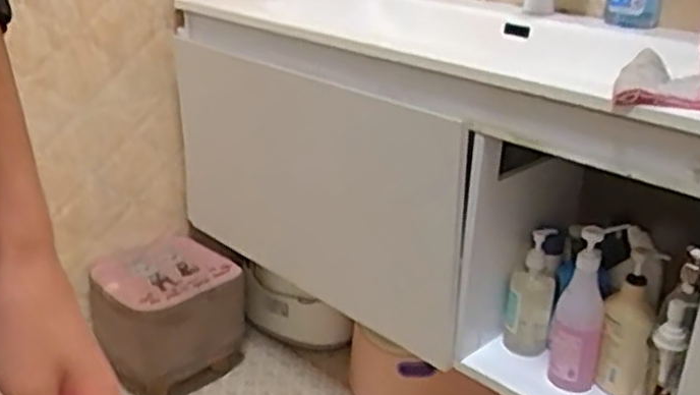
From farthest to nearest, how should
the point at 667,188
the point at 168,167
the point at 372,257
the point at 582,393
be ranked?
1. the point at 168,167
2. the point at 372,257
3. the point at 582,393
4. the point at 667,188

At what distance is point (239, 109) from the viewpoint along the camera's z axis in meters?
1.443

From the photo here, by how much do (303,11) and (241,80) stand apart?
41.1 centimetres

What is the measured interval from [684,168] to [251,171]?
0.831m

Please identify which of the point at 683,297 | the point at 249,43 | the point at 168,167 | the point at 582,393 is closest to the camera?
the point at 683,297

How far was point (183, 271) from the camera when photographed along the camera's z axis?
1.604 m

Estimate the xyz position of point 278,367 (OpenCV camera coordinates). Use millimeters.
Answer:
(-166, 391, 1698)

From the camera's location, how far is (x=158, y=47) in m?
1.566

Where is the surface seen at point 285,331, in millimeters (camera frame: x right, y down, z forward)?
(-154, 319, 1754)

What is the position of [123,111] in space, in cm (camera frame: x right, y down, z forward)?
(-47.6, -18.1, 153.3)

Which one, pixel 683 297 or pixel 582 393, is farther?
pixel 582 393

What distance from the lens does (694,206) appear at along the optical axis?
885 mm

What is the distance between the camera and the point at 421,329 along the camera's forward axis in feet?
4.081

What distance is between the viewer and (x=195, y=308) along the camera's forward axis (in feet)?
5.226

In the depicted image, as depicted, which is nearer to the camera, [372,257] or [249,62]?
[372,257]

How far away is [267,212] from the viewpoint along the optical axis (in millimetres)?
1460

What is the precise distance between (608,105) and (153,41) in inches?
40.08

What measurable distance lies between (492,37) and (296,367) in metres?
0.851

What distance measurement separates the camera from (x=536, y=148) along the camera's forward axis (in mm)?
1007

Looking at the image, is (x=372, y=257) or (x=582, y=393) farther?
(x=372, y=257)

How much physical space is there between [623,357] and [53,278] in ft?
3.106

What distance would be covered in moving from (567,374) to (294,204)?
1.828ft

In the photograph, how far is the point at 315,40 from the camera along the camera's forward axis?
1.315m
